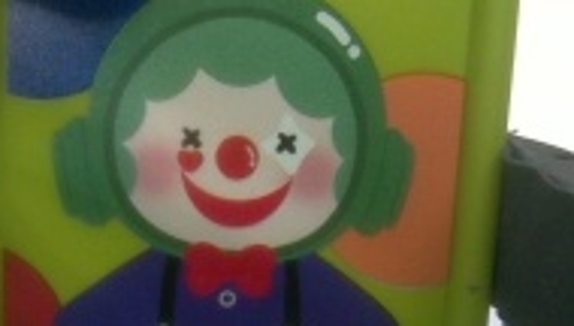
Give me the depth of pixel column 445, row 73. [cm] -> 8.4
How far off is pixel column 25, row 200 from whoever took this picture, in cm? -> 8.0
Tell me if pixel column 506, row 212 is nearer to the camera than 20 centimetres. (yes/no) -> Yes.
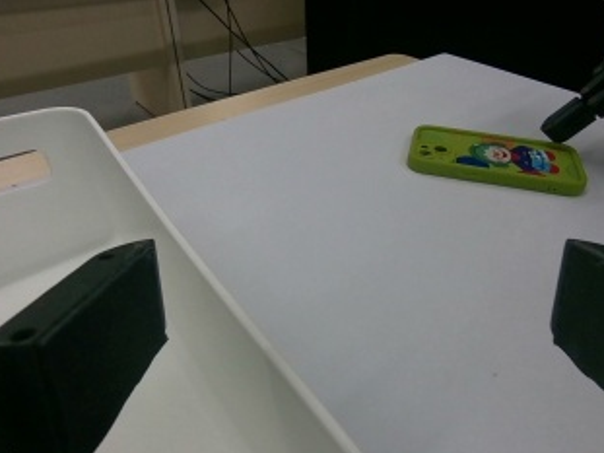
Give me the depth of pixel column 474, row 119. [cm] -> 46.6
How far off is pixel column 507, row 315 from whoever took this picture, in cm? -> 24.8
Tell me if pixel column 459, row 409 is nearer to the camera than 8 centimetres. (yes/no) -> No.
